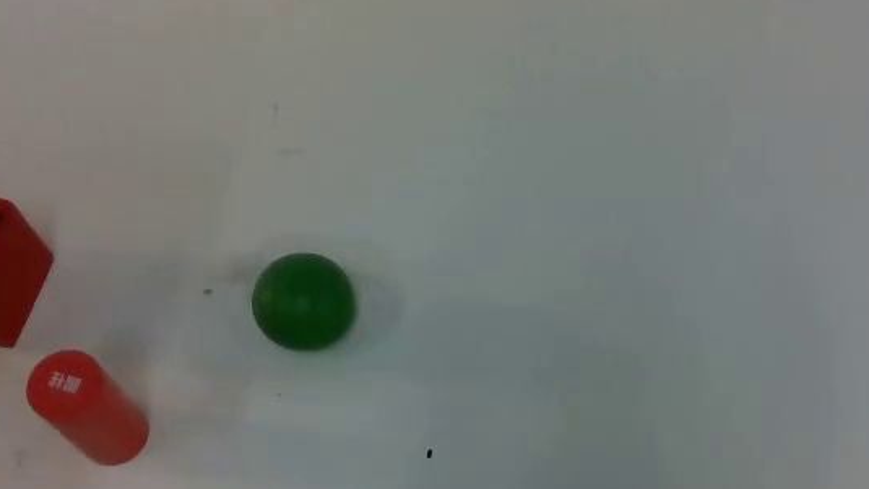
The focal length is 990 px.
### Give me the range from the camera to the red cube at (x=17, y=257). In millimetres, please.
Approx. 443 millimetres.

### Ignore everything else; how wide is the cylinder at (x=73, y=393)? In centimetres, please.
Approx. 2.8 centimetres.

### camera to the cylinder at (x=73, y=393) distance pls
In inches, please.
Approx. 15.1 inches.

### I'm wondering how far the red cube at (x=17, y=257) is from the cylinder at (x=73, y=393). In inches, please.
Approx. 3.9 inches.

